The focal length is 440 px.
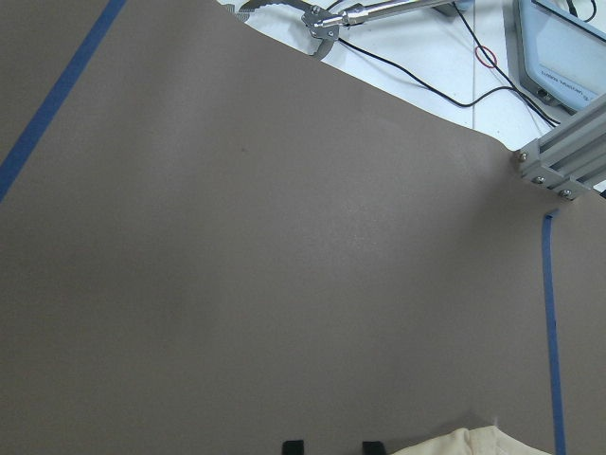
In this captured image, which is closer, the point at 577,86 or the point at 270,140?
the point at 270,140

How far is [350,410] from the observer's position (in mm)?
266

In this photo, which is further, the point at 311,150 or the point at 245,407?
the point at 311,150

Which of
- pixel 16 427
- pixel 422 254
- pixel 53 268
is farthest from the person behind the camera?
pixel 422 254

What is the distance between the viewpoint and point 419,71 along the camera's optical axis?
0.592m

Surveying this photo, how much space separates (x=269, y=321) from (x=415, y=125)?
224 mm

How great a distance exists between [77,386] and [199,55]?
0.781ft

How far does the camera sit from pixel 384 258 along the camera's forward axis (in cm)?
32.0

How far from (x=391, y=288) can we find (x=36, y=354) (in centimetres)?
21.7

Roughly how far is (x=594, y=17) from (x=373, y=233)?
0.863 metres

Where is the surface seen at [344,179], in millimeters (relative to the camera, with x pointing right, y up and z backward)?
(31, 38, -334)

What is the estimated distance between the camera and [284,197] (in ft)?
1.010

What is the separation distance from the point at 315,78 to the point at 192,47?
10.0 centimetres

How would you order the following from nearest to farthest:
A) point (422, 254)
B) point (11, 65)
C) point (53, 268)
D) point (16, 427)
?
point (16, 427)
point (53, 268)
point (11, 65)
point (422, 254)

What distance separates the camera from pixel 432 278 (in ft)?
1.079

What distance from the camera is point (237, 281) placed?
0.271 m

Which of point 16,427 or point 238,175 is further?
point 238,175

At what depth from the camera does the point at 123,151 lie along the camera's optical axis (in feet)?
0.907

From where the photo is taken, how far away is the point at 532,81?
65.6 cm

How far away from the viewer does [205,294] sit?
261 millimetres

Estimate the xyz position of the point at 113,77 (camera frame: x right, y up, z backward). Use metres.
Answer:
(-0.127, 0.102, -0.294)

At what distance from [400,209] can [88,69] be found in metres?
0.241

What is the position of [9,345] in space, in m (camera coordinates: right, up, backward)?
(-0.144, -0.057, -0.215)
